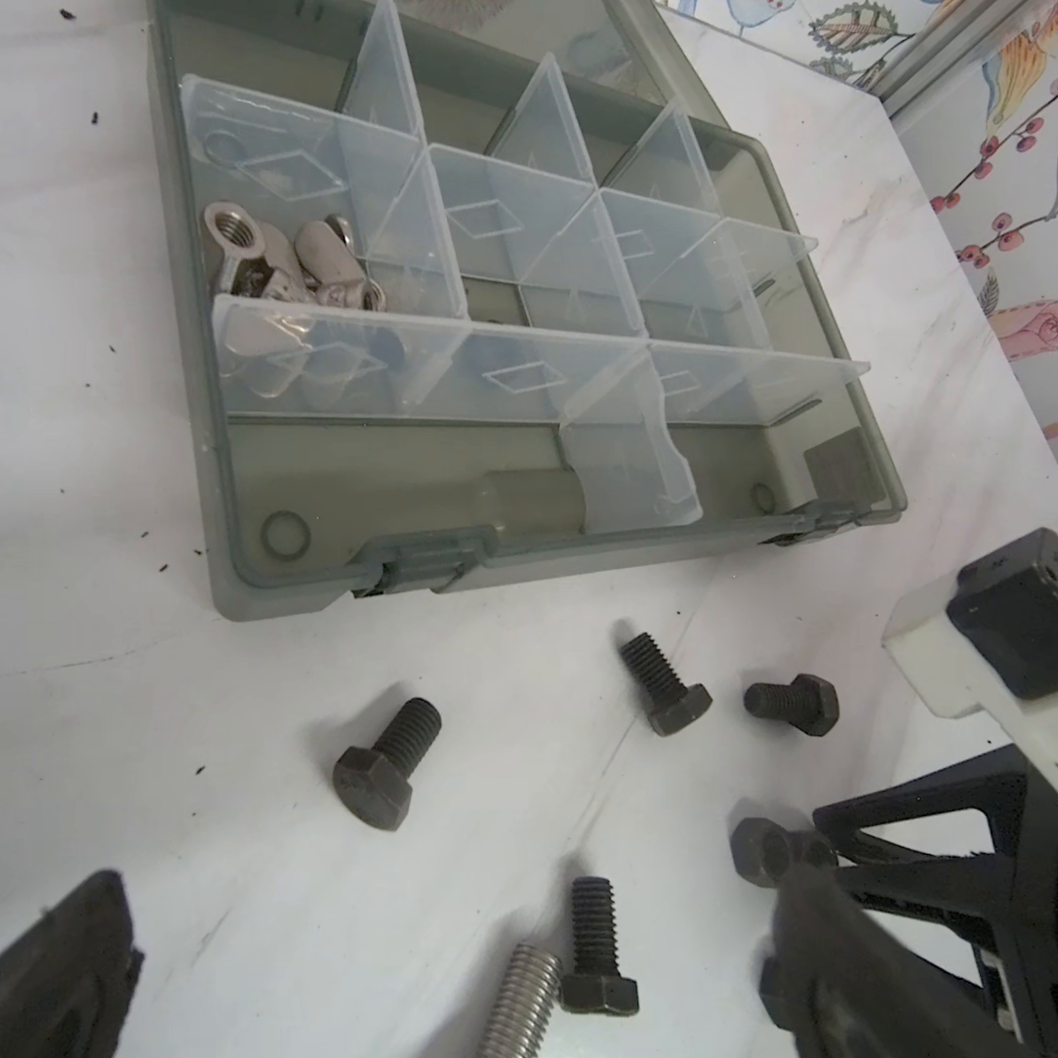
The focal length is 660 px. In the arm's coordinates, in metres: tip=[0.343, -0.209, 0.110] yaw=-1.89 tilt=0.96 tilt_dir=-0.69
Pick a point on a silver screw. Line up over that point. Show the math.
Silver screw: at (508, 1053)
Spot straight below the gripper: (279, 877)
Error right in the picture: about 0.061 m
Error up in the picture: about -0.042 m
Picture right, in the arm's axes = (cos(yaw), sin(yaw)) = (cos(-1.89), sin(-1.89)) = (-0.314, -0.949)
Picture up, in the arm's axes = (-sin(yaw), cos(yaw)) = (0.949, -0.314)
Move = error right * picture right + error up * picture up = 0.061 * (-0.314, -0.949) + (-0.042) * (0.949, -0.314) = (-0.059, -0.045) m
Goal = tip + move = (0.343, -0.209) + (-0.059, -0.045) = (0.284, -0.254) m
Length of the move = sqrt((-0.059)^2 + (-0.045)^2) = 0.074 m
Already lined up (within 0.02 m)? 0.074 >= 0.02, so no
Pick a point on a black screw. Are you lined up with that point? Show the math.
Black screw: at (676, 704)
Spot straight below the gripper: (279, 877)
Error right in the picture: about 0.135 m
Error up in the picture: about 0.049 m
Picture right, in the arm's axes = (cos(yaw), sin(yaw)) = (cos(-1.89), sin(-1.89)) = (-0.314, -0.949)
Picture up, in the arm's axes = (-sin(yaw), cos(yaw)) = (0.949, -0.314)
Move = error right * picture right + error up * picture up = 0.135 * (-0.314, -0.949) + 0.049 * (0.949, -0.314) = (0.004, -0.144) m
Goal = tip + move = (0.343, -0.209) + (0.004, -0.144) = (0.347, -0.353) m
Length of the move = sqrt(0.004^2 + (-0.144)^2) = 0.144 m
Lined up (within 0.02 m)? 0.144 >= 0.02, so no
